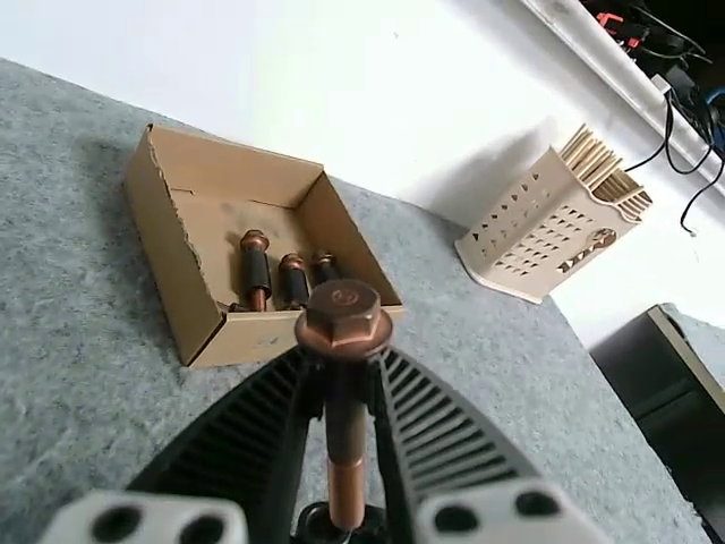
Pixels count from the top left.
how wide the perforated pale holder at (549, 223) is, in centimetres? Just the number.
18

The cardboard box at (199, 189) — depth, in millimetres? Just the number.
395

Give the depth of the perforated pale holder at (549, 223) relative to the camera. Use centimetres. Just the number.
59

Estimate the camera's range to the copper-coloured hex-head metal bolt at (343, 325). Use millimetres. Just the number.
103

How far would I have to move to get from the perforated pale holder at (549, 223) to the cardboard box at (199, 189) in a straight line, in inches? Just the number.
15

